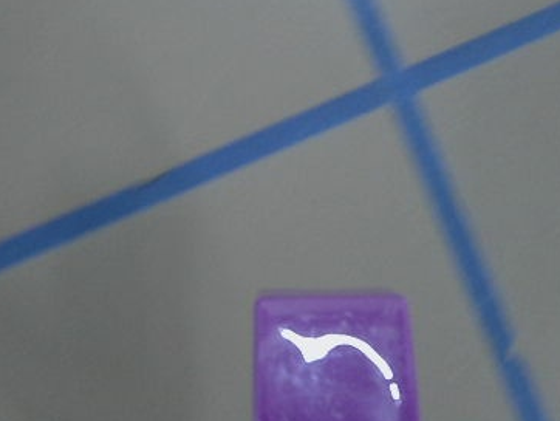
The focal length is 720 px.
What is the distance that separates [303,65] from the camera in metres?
0.263

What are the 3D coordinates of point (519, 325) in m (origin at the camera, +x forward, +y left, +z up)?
(0.256, -0.085, -0.041)

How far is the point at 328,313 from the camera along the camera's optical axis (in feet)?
0.489

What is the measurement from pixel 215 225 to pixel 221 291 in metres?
0.024

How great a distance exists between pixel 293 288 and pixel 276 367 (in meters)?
0.111

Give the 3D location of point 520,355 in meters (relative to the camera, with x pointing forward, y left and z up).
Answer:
(0.256, -0.085, -0.051)

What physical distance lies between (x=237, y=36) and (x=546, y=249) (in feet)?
0.447

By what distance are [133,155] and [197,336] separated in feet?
0.226

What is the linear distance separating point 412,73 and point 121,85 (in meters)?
0.107

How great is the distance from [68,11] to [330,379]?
7.24 inches

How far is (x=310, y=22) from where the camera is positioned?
26.5cm

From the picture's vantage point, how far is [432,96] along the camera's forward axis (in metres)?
0.262

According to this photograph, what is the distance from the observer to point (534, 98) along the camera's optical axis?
0.262 meters

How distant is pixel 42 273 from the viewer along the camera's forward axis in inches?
10.18

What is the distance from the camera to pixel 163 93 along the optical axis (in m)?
0.263

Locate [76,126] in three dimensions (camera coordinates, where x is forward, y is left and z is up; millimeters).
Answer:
(262, 74, 31)

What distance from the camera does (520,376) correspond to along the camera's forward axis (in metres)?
0.255

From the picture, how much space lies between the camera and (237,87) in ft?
0.863
